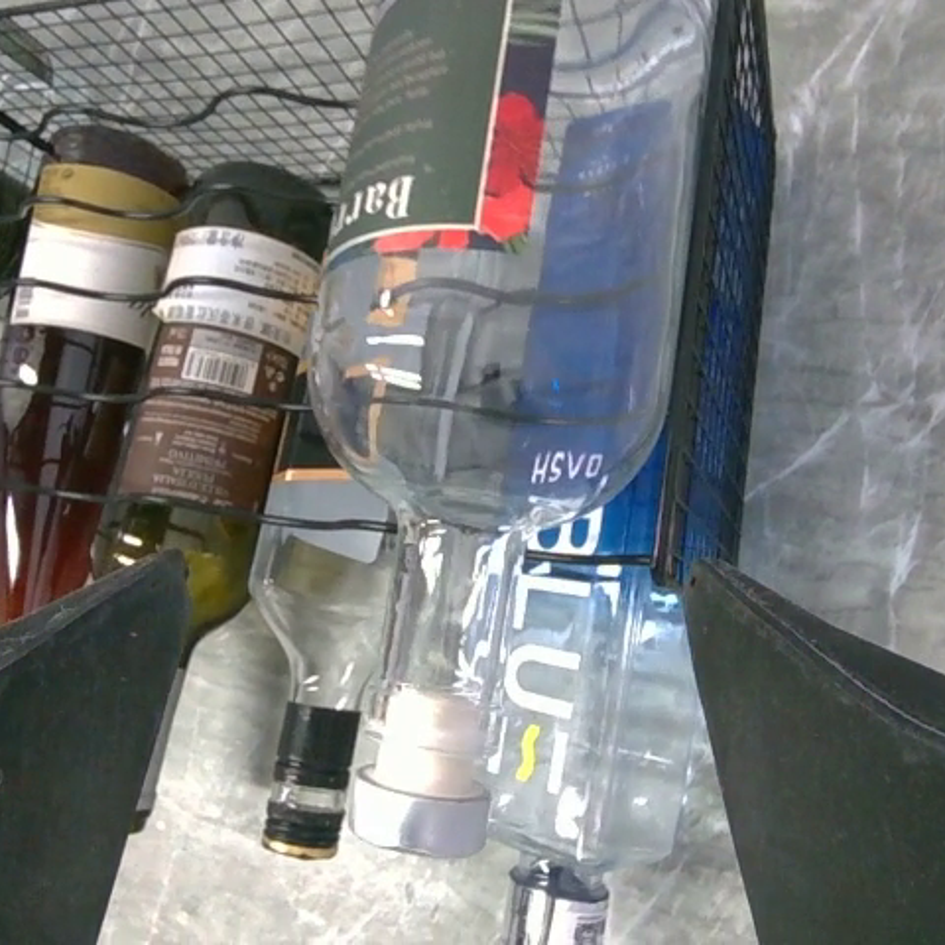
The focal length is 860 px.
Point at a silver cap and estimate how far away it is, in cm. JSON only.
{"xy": [404, 821], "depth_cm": 19.0}
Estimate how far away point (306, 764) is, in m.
0.316
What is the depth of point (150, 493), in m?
0.345
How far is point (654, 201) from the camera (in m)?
0.201
